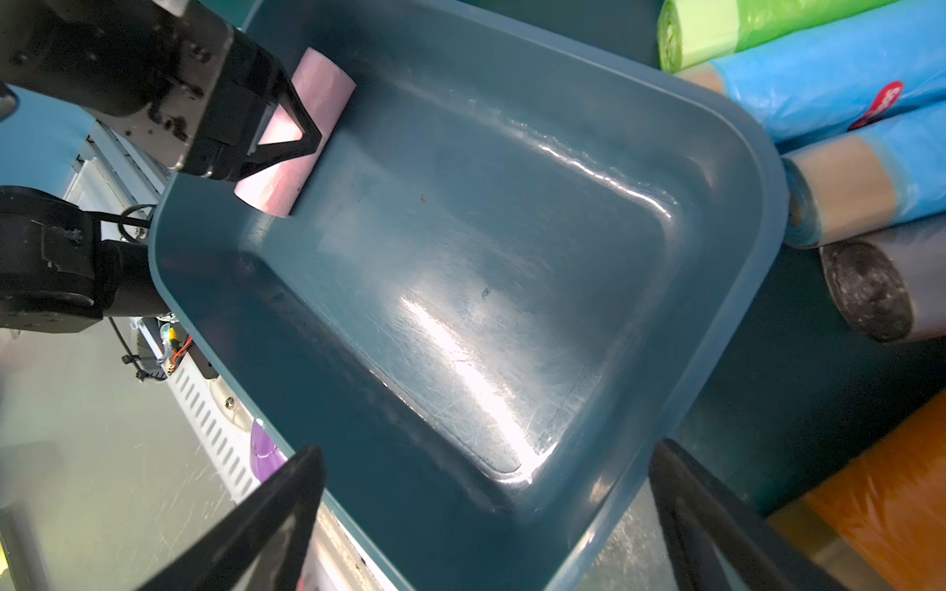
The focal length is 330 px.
Which of the pink roll at column 271, row 189 or the green roll at column 704, row 29 could be slid right, as the camera sees it, without getting any closer to the other?
Answer: the green roll
On the horizontal interval spanning the centers of the green roll at column 704, row 29 and the pink roll at column 271, row 189, which end, left or right, is the pink roll at column 271, row 189 at?
Answer: left
If paint floods the photo upward from the bottom, does the green roll at column 704, row 29 stay clear of it longer than the pink roll at column 271, row 189?
Answer: yes
Cropping slivers off the image's lower edge, which object is lost sooner, the green roll at column 704, row 29 or the pink roll at column 271, row 189?
Answer: the pink roll
If two balls were rolled at equal speed straight from the camera, one to the pink roll at column 271, row 189 and one to the green roll at column 704, row 29, which object would be hit later, the green roll at column 704, row 29 or the pink roll at column 271, row 189?
Answer: the pink roll
